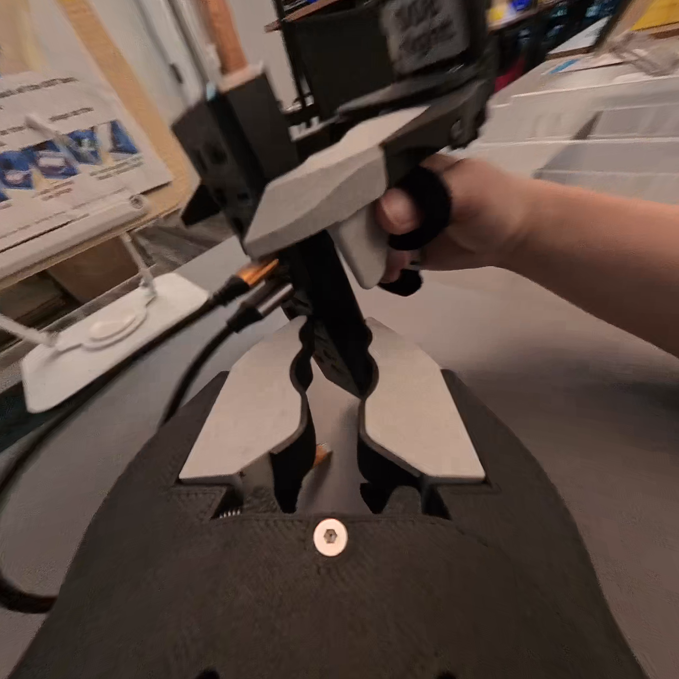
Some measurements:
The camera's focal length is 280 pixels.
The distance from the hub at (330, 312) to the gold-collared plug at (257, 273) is 4 centimetres.
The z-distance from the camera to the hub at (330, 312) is 13 centimetres.
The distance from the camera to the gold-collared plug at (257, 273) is 11 centimetres.
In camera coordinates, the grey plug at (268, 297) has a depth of 11 centimetres.
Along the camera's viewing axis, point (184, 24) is 292 centimetres out.
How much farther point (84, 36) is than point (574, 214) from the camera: 10 centimetres.
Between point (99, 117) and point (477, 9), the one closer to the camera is point (477, 9).
